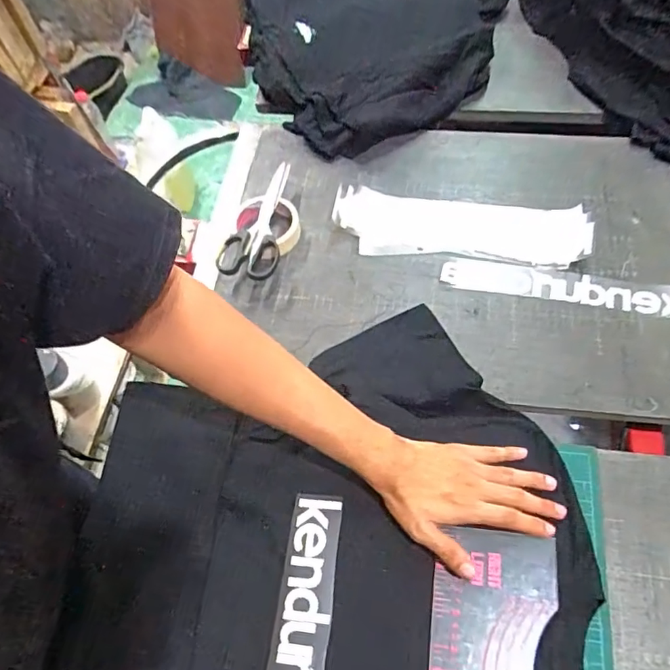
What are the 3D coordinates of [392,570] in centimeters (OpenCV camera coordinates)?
(5.6, 23.1, 46.8)

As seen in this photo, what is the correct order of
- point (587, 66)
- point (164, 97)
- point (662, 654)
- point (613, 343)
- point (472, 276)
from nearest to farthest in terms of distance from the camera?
1. point (662, 654)
2. point (613, 343)
3. point (472, 276)
4. point (587, 66)
5. point (164, 97)

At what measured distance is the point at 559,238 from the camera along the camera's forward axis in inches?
25.74

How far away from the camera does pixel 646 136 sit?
0.748m

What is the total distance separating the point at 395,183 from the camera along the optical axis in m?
0.753

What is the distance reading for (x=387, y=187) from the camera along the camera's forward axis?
2.469 feet

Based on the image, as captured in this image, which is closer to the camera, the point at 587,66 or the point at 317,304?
the point at 317,304

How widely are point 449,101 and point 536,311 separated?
1.341 feet

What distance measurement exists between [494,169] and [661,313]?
0.303m

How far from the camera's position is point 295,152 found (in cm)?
81.3

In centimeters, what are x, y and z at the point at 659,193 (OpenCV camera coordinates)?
(44.8, -19.2, 70.3)

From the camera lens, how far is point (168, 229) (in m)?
0.353

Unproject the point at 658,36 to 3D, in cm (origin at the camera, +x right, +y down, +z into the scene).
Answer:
(43.0, -39.0, 69.9)

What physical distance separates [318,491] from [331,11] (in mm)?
836

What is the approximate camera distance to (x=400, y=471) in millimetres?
468

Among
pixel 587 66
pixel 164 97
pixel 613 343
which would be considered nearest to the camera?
pixel 613 343

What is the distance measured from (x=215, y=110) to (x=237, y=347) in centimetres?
226.6

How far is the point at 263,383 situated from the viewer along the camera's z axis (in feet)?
1.443

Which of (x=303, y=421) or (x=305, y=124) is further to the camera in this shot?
(x=305, y=124)

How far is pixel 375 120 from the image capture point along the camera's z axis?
2.627 ft

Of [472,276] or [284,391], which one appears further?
[472,276]

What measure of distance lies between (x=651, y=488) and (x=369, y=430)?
0.977ft

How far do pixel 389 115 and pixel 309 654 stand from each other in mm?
730
